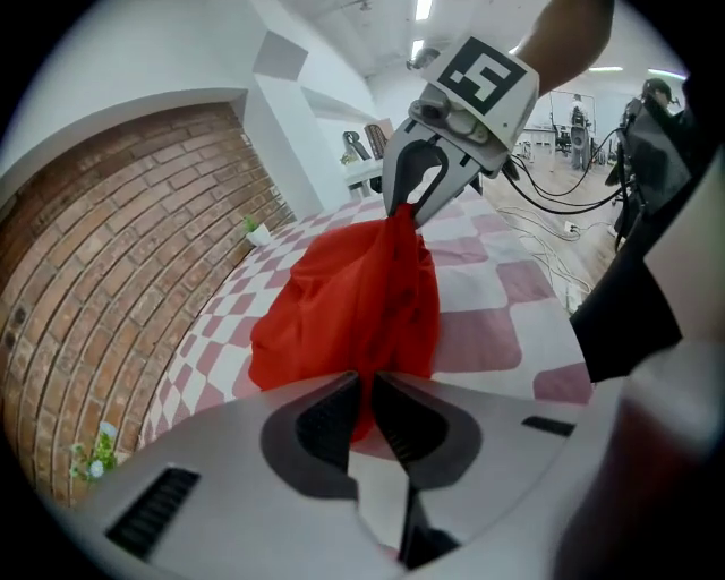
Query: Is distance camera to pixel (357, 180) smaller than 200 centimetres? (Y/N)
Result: Y
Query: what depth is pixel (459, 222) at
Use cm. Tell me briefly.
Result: In this image, the depth of pixel (459, 222) is roughly 27.7 centimetres.
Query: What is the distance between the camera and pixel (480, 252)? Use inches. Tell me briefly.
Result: From where the picture was taken, pixel (480, 252) is about 8.4 inches away.
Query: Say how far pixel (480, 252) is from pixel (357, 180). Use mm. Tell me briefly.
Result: The vector from pixel (480, 252) to pixel (357, 180) has a length of 1216 millimetres.
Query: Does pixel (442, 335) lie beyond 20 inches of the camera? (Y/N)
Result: N
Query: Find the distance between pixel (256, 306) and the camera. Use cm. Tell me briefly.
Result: The distance from the camera to pixel (256, 306) is 31.8 centimetres.
